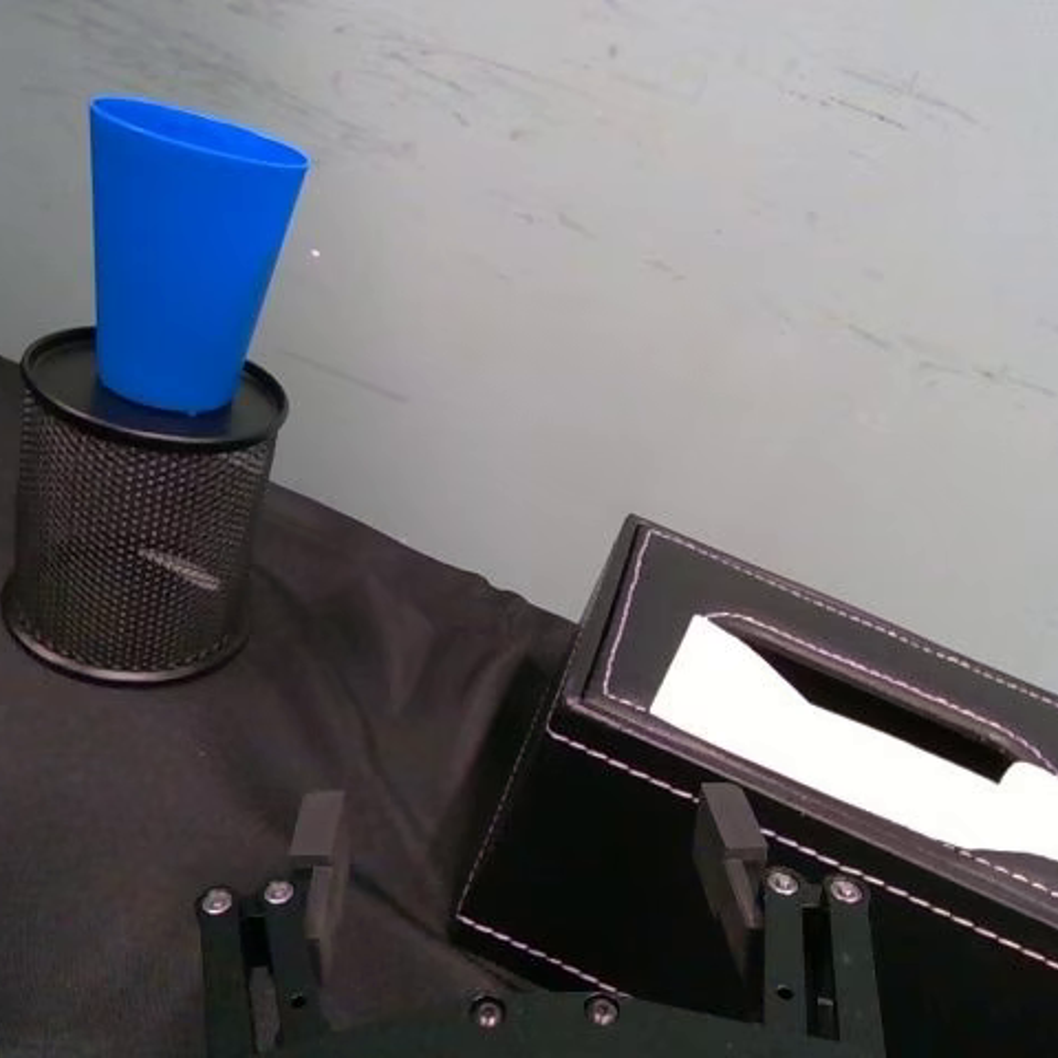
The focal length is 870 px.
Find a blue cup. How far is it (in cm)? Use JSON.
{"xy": [192, 188], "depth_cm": 23.2}
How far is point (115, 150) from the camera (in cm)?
23.3
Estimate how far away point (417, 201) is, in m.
0.67
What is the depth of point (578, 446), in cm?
70.4
